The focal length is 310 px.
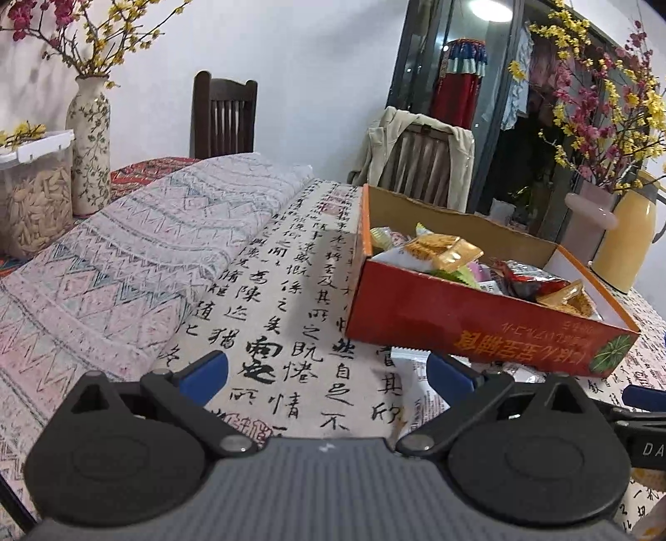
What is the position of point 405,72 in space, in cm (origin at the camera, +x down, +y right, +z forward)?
(-130.2, 48.9, 163.9)

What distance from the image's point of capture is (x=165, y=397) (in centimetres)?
7.5

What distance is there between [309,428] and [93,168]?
40.5 centimetres

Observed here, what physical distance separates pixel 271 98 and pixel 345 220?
1.172m

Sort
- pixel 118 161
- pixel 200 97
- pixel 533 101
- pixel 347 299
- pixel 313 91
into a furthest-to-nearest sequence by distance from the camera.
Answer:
pixel 533 101 > pixel 313 91 > pixel 200 97 > pixel 118 161 > pixel 347 299

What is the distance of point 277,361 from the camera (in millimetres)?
205

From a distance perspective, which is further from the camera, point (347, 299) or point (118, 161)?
point (118, 161)

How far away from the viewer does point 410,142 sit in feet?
4.244

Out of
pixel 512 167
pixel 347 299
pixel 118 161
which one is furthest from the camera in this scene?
pixel 512 167

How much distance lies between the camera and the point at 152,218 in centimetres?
31.7

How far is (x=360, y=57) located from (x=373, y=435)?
1970mm

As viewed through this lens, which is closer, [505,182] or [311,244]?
[311,244]

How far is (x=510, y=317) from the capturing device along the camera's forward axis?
20.6cm

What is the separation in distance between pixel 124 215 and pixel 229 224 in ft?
0.438

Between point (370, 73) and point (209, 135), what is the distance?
1297 millimetres

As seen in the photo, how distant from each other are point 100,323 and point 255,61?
1.195 meters

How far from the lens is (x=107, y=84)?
0.301m

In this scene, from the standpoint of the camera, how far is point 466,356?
233mm

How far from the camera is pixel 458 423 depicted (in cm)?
6.6

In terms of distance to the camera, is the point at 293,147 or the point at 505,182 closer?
the point at 293,147

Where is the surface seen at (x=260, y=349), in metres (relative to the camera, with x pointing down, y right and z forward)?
(0.051, -0.048, 0.211)

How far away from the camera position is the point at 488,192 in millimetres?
3179

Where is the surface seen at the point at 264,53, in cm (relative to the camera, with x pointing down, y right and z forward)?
(-92.6, -26.5, 103.4)
